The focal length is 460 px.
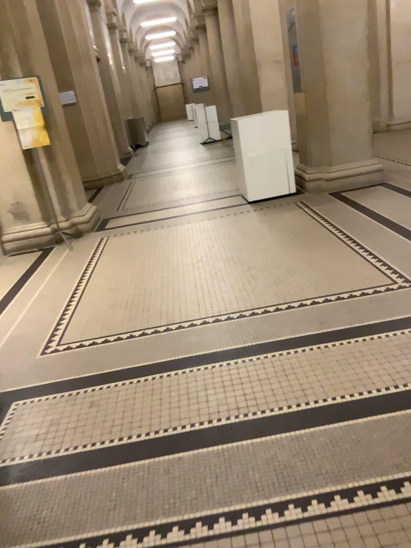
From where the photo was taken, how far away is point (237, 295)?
127 inches

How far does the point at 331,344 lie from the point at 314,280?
34.5 inches

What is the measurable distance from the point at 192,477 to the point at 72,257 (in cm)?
348

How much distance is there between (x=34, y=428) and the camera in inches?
86.0

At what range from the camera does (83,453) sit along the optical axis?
1.96 metres

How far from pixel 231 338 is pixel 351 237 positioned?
5.89 ft

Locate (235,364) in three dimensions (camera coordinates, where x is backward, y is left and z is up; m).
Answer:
(-2.42, -0.15, -0.48)

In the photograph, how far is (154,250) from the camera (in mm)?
4504

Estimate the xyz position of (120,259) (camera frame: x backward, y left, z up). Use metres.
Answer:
(-4.43, 0.84, 0.13)

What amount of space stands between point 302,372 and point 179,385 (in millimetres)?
614

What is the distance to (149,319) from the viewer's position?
310 centimetres

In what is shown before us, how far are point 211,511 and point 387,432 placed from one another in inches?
29.4

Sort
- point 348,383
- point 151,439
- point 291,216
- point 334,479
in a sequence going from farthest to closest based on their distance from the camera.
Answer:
point 291,216 → point 348,383 → point 151,439 → point 334,479

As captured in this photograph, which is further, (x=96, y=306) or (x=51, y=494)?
(x=96, y=306)

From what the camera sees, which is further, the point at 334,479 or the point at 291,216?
the point at 291,216

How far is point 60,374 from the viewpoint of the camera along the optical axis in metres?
2.61

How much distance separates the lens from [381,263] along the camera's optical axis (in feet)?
10.9

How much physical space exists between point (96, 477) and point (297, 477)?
0.79 m

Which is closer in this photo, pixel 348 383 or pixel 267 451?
pixel 267 451

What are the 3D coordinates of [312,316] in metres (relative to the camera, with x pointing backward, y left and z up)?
(-2.76, -0.64, -0.27)

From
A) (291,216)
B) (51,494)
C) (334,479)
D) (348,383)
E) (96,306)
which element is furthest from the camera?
(291,216)

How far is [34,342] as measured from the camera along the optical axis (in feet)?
10.0

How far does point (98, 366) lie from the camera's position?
2627 millimetres
